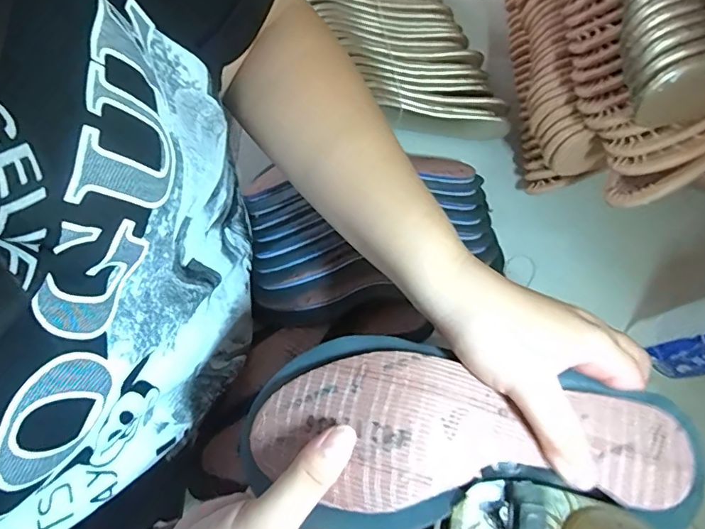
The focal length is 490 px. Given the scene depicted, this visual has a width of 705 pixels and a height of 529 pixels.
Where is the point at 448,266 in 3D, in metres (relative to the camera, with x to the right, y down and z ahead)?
(0.052, 0.001, 0.278)

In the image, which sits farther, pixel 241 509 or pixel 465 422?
pixel 465 422

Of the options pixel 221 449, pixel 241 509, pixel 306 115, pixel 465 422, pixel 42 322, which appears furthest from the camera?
pixel 221 449

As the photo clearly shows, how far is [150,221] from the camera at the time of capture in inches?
8.98

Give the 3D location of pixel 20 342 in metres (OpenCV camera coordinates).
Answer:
(-0.127, 0.030, 0.181)

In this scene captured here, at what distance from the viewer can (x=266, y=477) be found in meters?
0.266

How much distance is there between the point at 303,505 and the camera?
23.3 centimetres

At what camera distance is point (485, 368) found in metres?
0.261

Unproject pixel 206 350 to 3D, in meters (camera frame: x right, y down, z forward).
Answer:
(-0.108, 0.063, 0.358)

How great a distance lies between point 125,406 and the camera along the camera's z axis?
0.872 feet

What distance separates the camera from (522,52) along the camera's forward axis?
20.59 inches

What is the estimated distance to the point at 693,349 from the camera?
1.295 ft

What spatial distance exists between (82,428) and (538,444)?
222mm

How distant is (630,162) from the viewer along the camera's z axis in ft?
1.207

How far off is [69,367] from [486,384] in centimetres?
20.2

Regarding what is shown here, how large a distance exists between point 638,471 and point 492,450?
0.252ft

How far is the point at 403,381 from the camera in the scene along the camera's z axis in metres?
0.266

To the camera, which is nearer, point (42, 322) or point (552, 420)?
point (42, 322)

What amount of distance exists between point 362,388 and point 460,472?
0.205ft

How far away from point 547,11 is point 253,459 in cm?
44.7

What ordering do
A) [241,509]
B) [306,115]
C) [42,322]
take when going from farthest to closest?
[306,115], [241,509], [42,322]

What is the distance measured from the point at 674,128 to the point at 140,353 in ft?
1.214

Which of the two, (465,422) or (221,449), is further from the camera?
(221,449)
